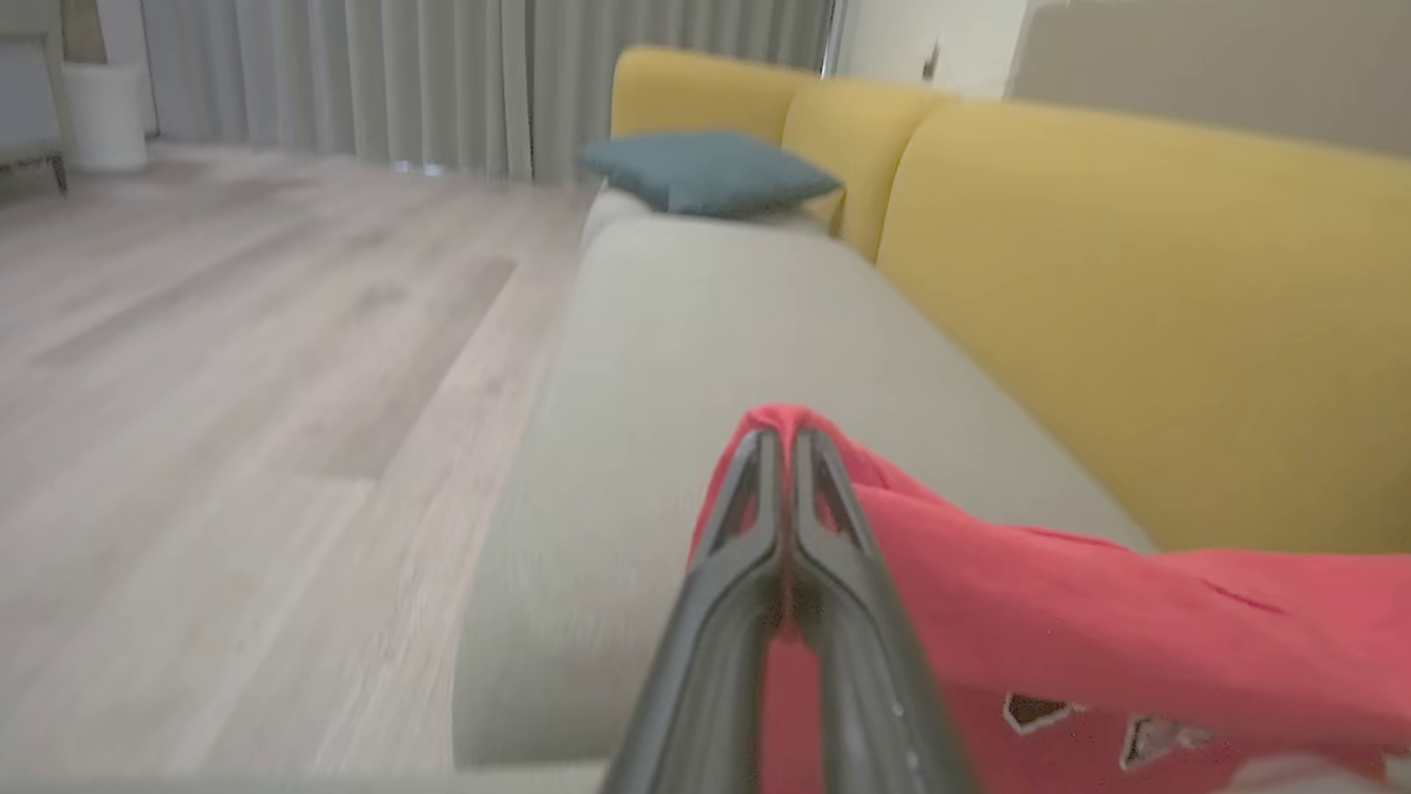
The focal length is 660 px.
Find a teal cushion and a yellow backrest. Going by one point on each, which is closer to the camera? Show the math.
Teal cushion: pixel (707, 171), depth ≈ 145.0 cm
Yellow backrest: pixel (1242, 323), depth ≈ 55.9 cm
Depths: 55.9 < 145.0
Closer to the camera: yellow backrest
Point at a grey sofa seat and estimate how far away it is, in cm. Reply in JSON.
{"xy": [702, 323], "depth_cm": 79.7}
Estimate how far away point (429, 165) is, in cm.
316.8
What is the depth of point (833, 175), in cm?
160.1
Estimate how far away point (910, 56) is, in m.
2.204
